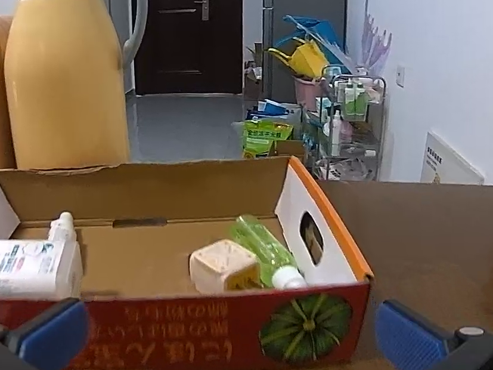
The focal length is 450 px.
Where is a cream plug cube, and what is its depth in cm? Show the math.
Position in the image: (222, 265)
Opposite edges: (189, 270), (260, 262)
Apparent size = sqrt((260 - 189)^2 + (270 - 262)^2) = 71 px
True size: about 5.9 cm
Distance = focal length * true size / apparent size = 450 * 5.9 / 71 = 37.4 cm
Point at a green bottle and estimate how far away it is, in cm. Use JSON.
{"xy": [262, 250], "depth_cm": 37.1}
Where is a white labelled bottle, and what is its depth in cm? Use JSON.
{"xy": [16, 267], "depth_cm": 28.4}
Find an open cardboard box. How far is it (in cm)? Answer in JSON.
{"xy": [173, 329], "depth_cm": 25.4}
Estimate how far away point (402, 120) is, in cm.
173.7
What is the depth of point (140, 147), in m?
3.269
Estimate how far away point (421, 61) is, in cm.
149.4
